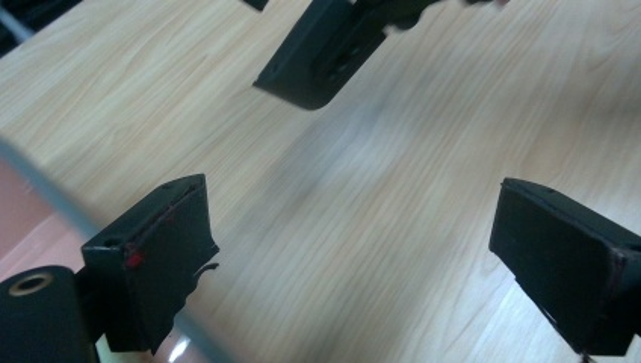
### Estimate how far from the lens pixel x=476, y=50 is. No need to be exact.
Roughly 0.27 meters.

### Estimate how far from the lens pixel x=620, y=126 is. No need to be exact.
Roughly 0.22 meters.

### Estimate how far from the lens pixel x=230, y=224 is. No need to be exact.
Roughly 0.22 meters.

